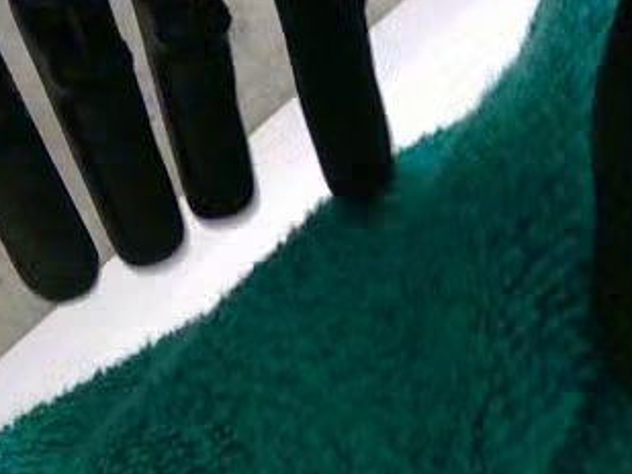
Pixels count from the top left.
Depth of the spot at (x=41, y=105) from the viewer?
Options: 111 centimetres | 54 centimetres | 26 centimetres
=> 54 centimetres
Judge whether the spot at (x=457, y=90) lies more than 80 centimetres away from the camera.
Options: No | Yes
=> No
Depth of the spot at (x=95, y=315) from the viewer?
Options: 31 centimetres | 90 centimetres | 44 centimetres | 63 centimetres
=> 44 centimetres
How far does the spot at (x=299, y=180) sit from the spot at (x=41, y=105)?
Options: 41 centimetres | 74 centimetres | 12 centimetres | 22 centimetres
=> 22 centimetres
Which one is closer up, the spot at (x=442, y=50) or the spot at (x=293, y=105)?
Options: the spot at (x=442, y=50) | the spot at (x=293, y=105)
=> the spot at (x=442, y=50)
How far does the spot at (x=442, y=50) sit from the spot at (x=293, y=105)?
Options: 10 centimetres | 31 centimetres | 55 centimetres | 18 centimetres
=> 18 centimetres
Which object, the spot at (x=266, y=115) or the spot at (x=299, y=180), has more distance to the camera?
Options: the spot at (x=266, y=115) | the spot at (x=299, y=180)
=> the spot at (x=266, y=115)
